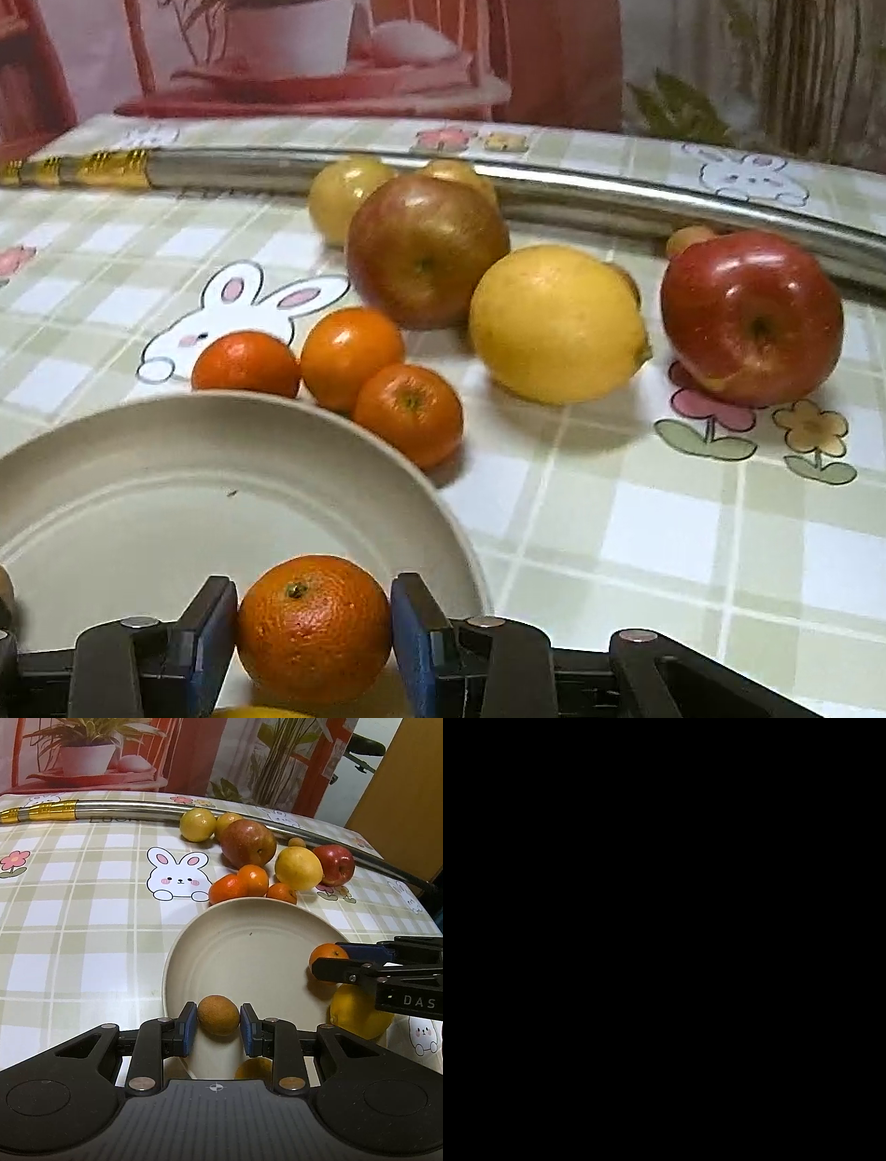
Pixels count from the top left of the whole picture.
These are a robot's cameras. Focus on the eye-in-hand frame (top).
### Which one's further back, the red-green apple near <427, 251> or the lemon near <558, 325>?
red-green apple

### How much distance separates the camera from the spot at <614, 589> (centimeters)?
19.8

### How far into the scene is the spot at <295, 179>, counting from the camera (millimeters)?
399

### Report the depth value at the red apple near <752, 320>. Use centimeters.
22.6

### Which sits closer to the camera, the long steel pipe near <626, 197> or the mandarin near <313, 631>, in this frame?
mandarin

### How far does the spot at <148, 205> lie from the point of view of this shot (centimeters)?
43.3

